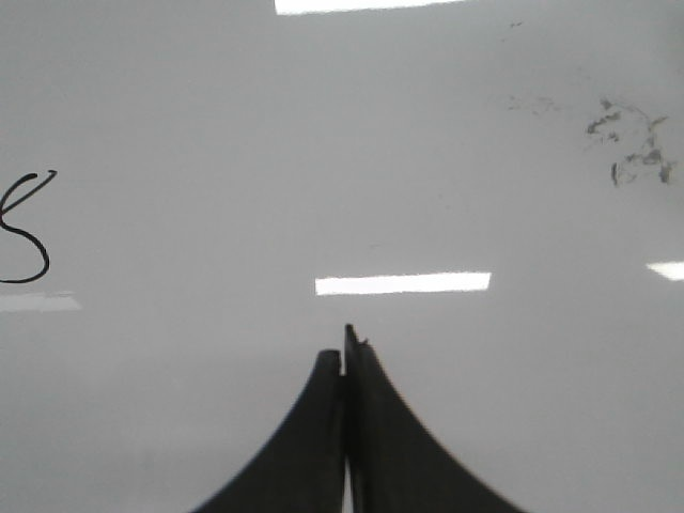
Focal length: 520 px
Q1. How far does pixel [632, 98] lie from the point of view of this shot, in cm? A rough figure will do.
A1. Approximately 33 centimeters.

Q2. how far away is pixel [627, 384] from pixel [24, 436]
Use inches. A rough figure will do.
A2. Approximately 15 inches.

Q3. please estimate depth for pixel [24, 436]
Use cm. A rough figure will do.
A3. Approximately 34 centimeters.

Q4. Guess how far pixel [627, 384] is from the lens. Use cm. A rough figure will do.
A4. Approximately 31 centimeters.

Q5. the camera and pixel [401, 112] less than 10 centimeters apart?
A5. No.

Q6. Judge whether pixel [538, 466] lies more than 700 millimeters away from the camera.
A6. No.

